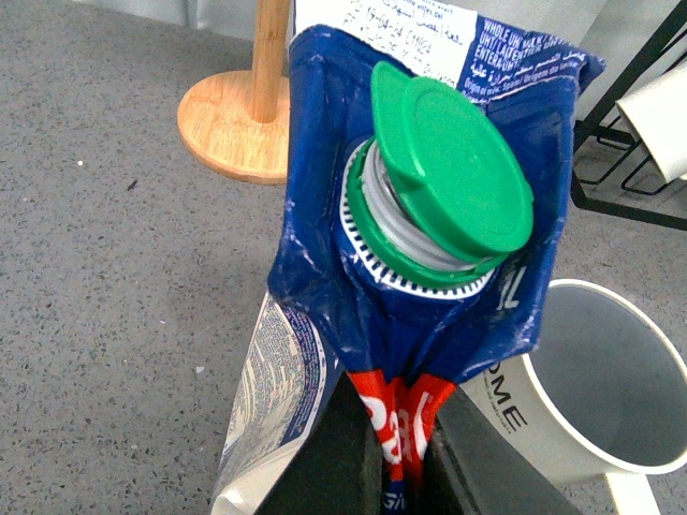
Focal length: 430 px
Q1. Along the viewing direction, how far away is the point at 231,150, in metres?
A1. 0.317 metres

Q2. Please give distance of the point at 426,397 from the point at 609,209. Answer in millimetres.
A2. 415 millimetres

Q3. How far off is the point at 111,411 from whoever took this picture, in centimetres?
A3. 20.8 centimetres

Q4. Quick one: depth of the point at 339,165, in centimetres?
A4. 7.6 centimetres

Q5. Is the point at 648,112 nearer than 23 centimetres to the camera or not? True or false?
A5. false

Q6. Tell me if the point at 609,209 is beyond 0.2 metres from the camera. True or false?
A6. true

